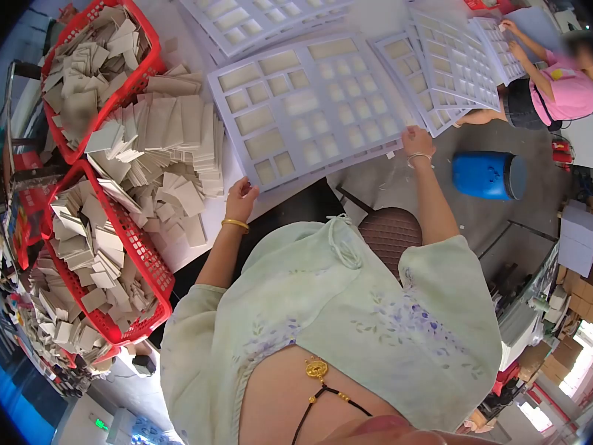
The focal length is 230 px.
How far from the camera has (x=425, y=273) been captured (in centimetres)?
31.6

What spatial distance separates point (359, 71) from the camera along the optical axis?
0.496 m

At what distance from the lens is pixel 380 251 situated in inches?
23.63

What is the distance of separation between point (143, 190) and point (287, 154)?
1.274ft

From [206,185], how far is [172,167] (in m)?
0.110

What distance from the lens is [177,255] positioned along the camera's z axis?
1.962 ft

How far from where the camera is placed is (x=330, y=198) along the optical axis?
71.8 cm

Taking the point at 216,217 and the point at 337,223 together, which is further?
the point at 216,217

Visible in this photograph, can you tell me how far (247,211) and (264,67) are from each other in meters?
0.367

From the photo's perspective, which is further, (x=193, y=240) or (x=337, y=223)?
(x=193, y=240)

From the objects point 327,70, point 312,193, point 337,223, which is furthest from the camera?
point 312,193

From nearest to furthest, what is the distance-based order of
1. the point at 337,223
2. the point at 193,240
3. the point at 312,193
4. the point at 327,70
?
1. the point at 337,223
2. the point at 327,70
3. the point at 193,240
4. the point at 312,193

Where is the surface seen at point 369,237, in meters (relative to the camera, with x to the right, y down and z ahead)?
(0.266, 0.056, 0.808)

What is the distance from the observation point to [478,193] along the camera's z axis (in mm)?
1123

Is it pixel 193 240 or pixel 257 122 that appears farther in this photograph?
pixel 193 240

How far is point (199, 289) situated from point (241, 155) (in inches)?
12.45

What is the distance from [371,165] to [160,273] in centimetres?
129.0

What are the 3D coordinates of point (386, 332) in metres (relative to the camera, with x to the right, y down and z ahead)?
(0.093, 0.115, 0.204)

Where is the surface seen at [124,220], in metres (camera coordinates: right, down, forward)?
(-0.457, -0.007, 0.482)

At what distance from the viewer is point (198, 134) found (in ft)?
1.585

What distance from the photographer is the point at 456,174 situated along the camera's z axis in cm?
123.5

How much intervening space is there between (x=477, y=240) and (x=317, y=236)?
6.230 feet

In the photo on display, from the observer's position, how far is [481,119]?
104.6 cm
